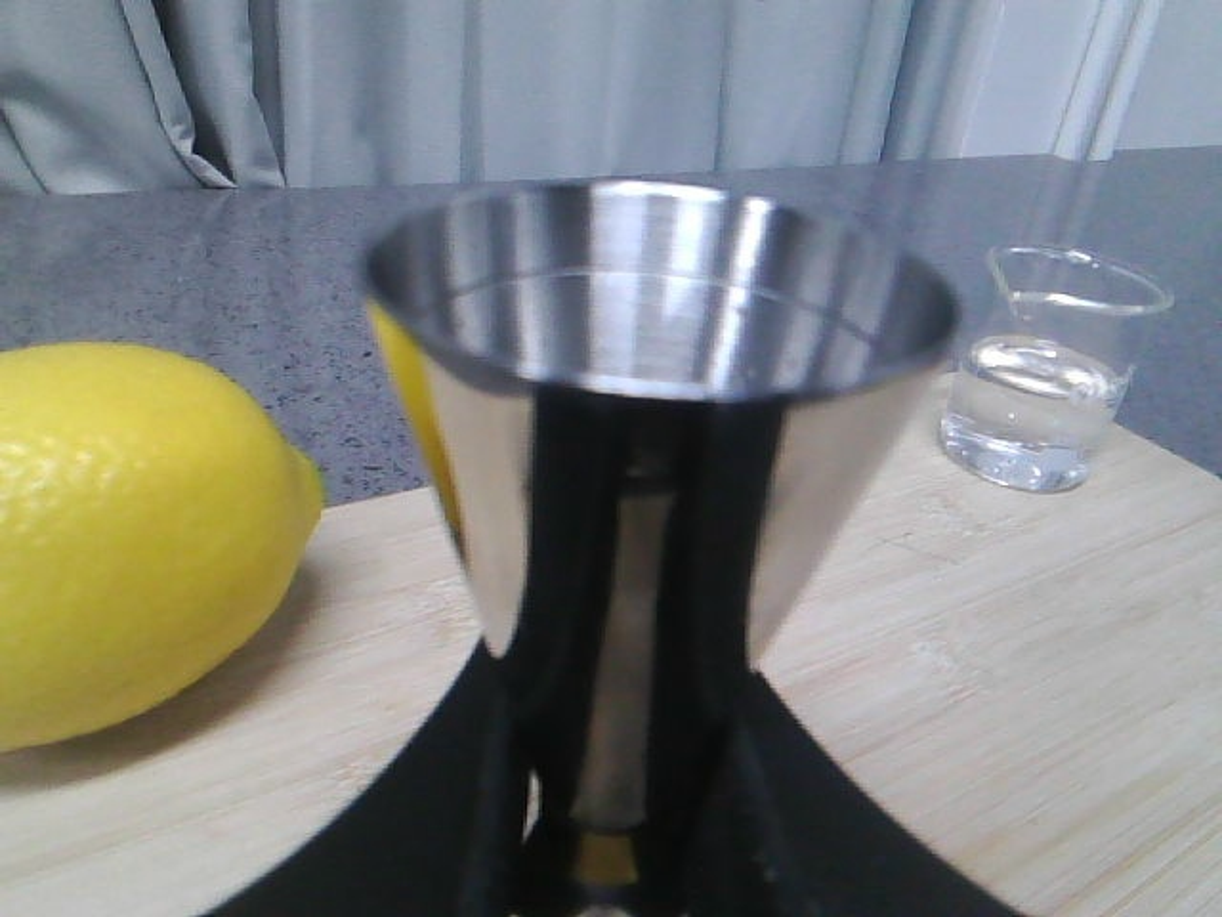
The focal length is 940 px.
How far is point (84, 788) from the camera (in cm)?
16.0
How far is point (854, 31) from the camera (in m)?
0.663
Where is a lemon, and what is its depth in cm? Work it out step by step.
Position in the image: (159, 505)
Edge pixels: (161, 350), (161, 700)
Size in the image = 700 - 350 = 350 px
Real size ≈ 6.0 cm
Depth = focal length · real size / size in the image = 940 · 6.0 / 350 = 16.1 cm
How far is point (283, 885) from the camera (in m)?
0.058
